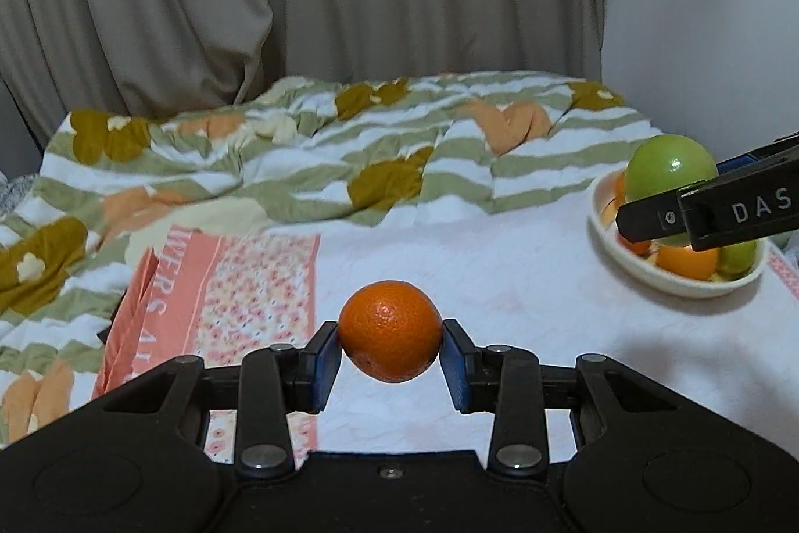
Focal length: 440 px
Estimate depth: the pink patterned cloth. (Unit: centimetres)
About 38.5 cm
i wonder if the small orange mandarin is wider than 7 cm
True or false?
False
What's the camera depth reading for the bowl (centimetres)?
About 29.0 cm
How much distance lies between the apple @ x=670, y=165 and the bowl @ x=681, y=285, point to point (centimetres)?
About 17.2 cm
